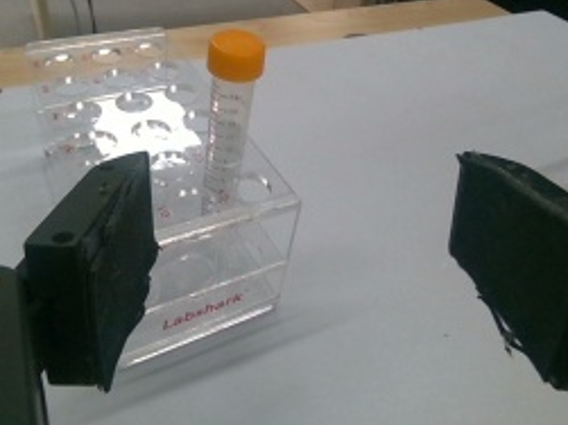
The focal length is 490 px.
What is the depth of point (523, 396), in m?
0.216
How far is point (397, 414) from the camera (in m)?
0.205
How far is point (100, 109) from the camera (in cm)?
22.7
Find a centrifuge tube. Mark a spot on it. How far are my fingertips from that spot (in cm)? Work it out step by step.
Where the fingertips would meet: pixel (296, 187), depth: about 11.2 cm
Centrifuge tube: pixel (238, 48), depth: about 17.5 cm
Ahead = object depth - fingertip depth = 17.5 - 11.2 = 6.3 cm
Right of the fingertips: about -1.5 cm
Down from the fingertips: about -4.8 cm
Distance = sqrt(ahead^2 + right^2 + down^2) = sqrt(6.3^2 + (-1.5)^2 + (-4.8)^2) = 8.1 cm
